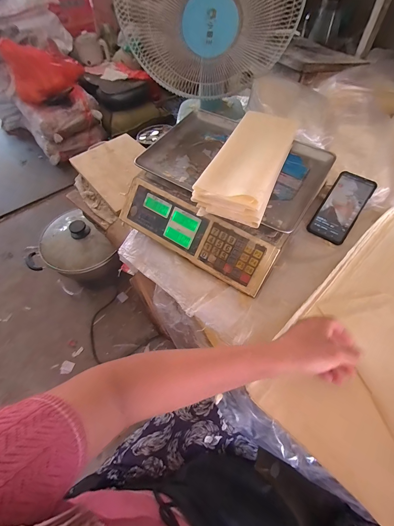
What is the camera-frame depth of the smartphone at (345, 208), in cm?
52.6
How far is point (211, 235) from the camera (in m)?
0.465
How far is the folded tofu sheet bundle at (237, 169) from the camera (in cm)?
43.3
